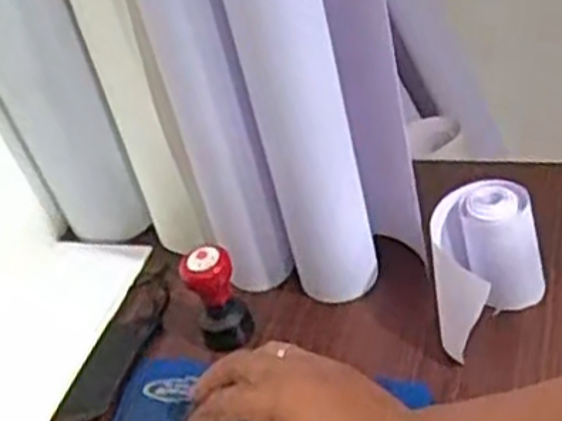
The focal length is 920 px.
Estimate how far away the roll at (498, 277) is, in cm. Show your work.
Endpoints: (443, 197), (463, 363)
Real size ≈ 11.4 cm
Size in the image = √((463 − 443)² + (363 − 197)²) = 167 px
Distance = focal length × real size / size in the image = 920 × 11.4 / 167 = 62.8 cm
